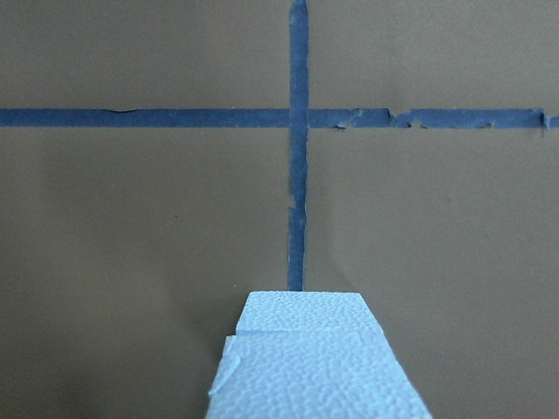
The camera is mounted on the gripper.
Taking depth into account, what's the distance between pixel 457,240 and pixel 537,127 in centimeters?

About 7.2 centimeters

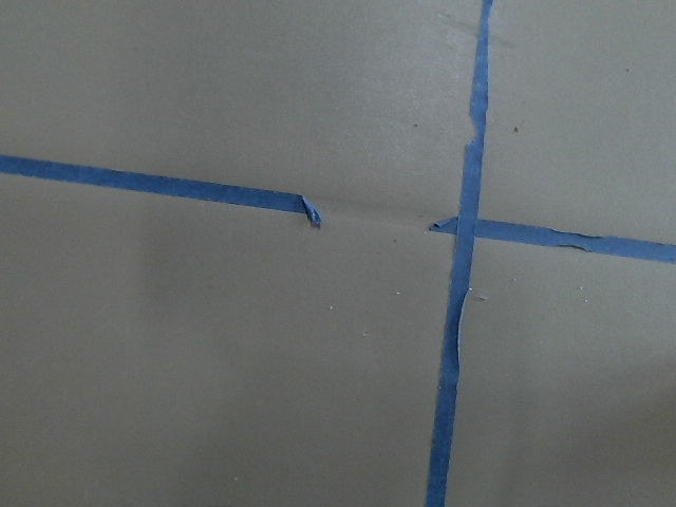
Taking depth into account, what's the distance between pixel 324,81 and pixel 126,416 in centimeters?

About 20.7 centimeters

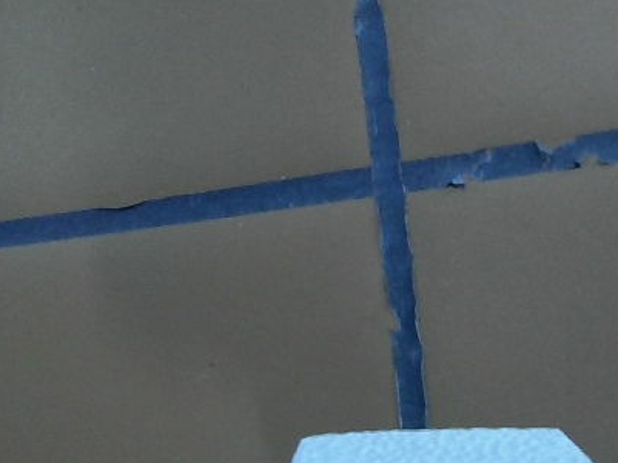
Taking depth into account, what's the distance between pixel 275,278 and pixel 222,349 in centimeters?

About 3.0 centimeters

